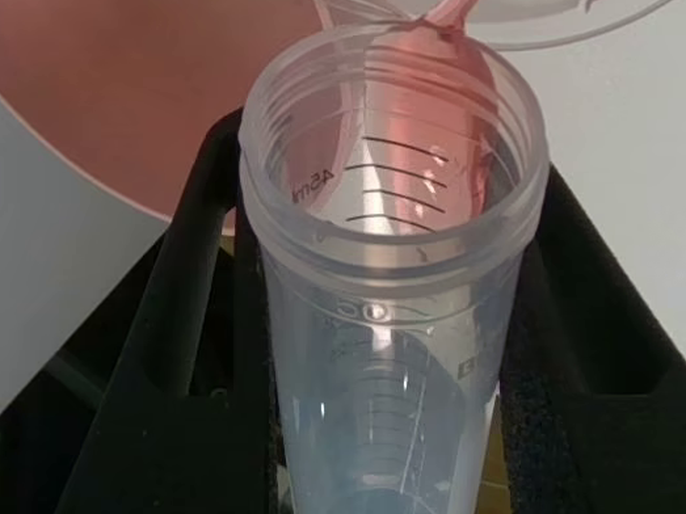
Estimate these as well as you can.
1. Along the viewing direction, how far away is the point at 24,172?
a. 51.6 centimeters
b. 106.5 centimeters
a
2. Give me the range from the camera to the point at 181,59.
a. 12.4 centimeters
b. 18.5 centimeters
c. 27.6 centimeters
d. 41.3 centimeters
c
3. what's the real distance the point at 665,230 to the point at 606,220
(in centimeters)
1.9 centimeters
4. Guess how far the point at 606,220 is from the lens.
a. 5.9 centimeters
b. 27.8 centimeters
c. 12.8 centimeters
b
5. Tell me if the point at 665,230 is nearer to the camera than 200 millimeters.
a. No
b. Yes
a
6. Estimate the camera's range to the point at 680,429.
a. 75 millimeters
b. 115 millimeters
a
